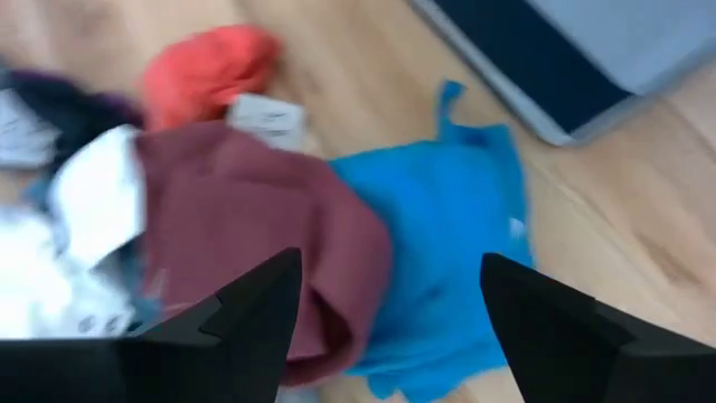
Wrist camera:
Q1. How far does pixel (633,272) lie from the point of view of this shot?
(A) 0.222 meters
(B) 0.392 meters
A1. (A) 0.222 meters

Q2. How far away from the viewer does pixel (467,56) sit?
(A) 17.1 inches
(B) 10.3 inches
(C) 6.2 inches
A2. (B) 10.3 inches

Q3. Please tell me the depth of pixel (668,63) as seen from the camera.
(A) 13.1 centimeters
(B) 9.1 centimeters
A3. (A) 13.1 centimeters

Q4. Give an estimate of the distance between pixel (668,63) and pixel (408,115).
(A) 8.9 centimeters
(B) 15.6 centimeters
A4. (B) 15.6 centimeters

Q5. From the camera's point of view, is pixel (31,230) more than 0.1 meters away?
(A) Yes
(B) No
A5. (A) Yes

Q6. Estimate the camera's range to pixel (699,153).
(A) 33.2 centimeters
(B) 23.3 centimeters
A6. (B) 23.3 centimeters

